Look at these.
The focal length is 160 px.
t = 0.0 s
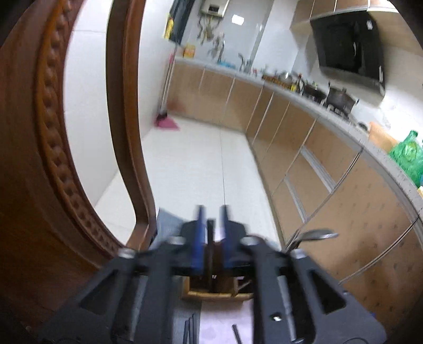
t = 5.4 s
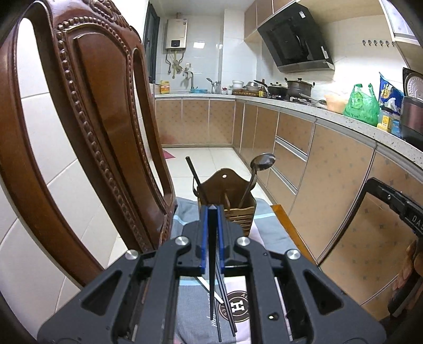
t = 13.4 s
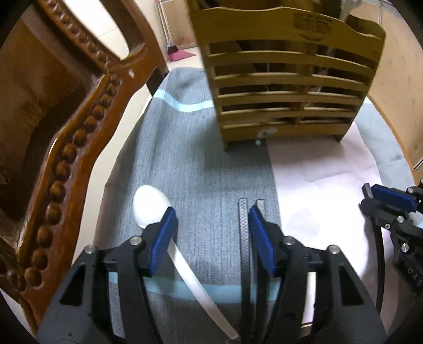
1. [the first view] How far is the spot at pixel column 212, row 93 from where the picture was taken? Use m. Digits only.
1.89
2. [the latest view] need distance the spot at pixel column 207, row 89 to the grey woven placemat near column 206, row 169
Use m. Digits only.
0.14
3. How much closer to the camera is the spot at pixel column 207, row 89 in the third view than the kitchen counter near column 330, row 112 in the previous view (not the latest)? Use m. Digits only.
0.36
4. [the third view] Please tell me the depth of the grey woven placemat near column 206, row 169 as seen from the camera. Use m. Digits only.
0.15
